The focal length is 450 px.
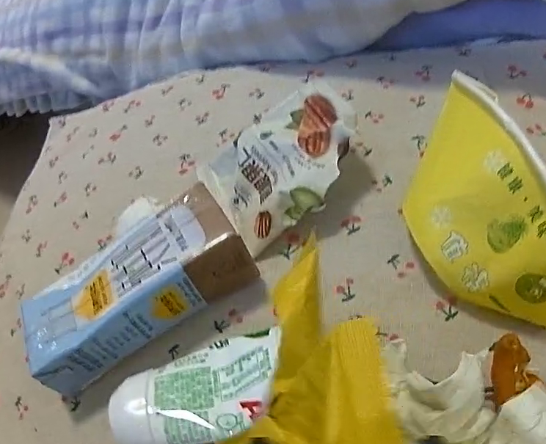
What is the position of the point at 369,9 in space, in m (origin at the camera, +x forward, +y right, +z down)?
(0.286, 0.059, -0.150)

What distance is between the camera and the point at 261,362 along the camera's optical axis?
169 millimetres

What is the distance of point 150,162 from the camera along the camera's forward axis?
1.020 ft

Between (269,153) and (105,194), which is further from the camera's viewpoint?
(105,194)

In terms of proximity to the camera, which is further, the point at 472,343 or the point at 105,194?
the point at 105,194

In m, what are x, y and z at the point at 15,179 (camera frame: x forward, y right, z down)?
(0.976, -0.623, -0.139)

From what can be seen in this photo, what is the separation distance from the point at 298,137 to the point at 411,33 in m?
0.15

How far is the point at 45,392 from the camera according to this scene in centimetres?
21.5

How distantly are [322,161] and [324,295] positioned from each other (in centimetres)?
6.9

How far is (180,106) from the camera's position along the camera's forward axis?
1.146 feet

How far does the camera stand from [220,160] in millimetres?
272

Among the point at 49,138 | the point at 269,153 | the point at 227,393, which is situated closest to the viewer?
the point at 227,393

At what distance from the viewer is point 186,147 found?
1.022 feet

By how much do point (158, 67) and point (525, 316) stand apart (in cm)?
39.9

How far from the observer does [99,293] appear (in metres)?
0.20

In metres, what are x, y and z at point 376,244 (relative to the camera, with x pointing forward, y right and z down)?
(0.223, 0.052, 0.011)

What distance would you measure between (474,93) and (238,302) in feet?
0.49

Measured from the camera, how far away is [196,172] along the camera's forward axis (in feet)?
0.96

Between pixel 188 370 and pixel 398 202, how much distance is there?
13.9 cm

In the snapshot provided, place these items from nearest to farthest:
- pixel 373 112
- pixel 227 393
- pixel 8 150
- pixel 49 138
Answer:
pixel 227 393
pixel 373 112
pixel 49 138
pixel 8 150

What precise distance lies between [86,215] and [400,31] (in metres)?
0.26

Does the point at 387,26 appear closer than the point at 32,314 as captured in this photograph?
No

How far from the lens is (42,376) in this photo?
18.6 centimetres
